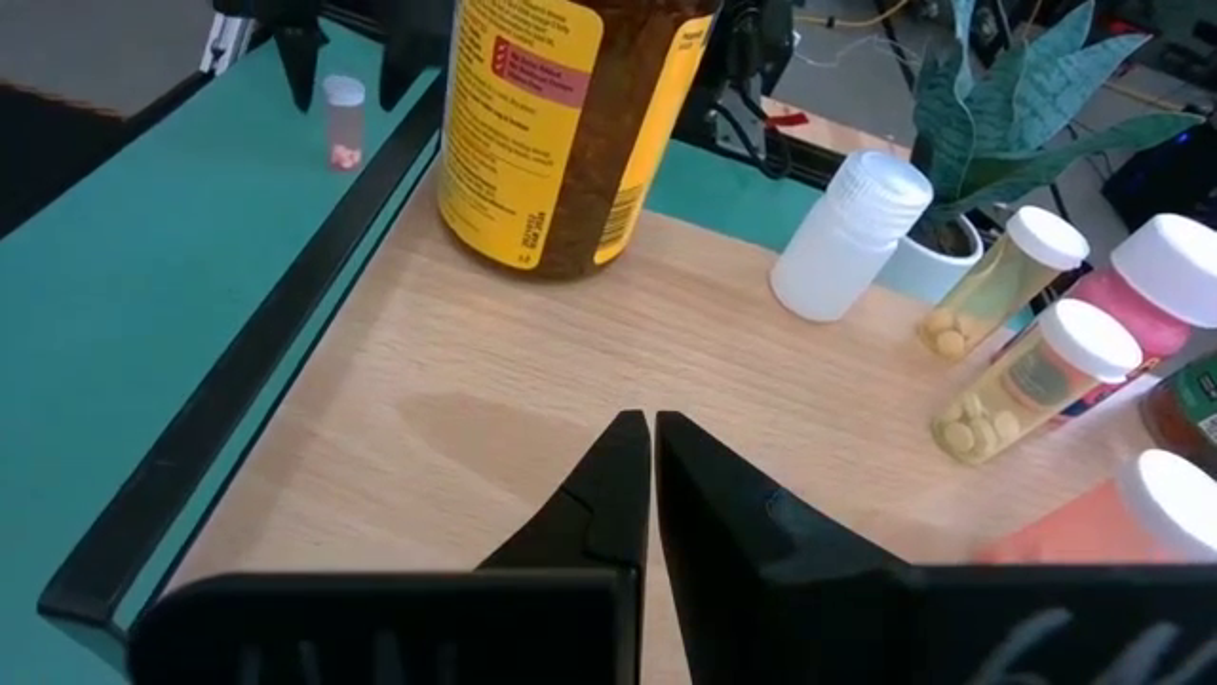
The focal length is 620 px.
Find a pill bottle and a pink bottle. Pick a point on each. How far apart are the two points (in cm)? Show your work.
Pill bottle: at (1075, 352), depth ≈ 17.3 cm
Pink bottle: at (1155, 288), depth ≈ 20.1 cm
Difference across the image ≈ 5.2 cm
Depth difference = 20.1 − 17.3 = 2.8 cm
Distance = √(difference across the image² + depth difference²) = √(5.2² + 2.8²) = 5.9 cm
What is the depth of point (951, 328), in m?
0.24
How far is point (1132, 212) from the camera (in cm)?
292.7
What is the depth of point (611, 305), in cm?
21.6
